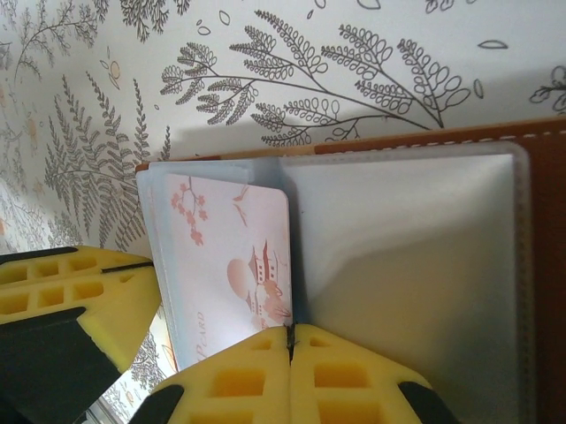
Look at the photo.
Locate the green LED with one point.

Not in view

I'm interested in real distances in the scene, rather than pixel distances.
Measure how far pixel 421,238 and pixel 299,332 are from each other. Don't use digits.

Four centimetres

Where in the image can you see the pink VIP card?

234,265

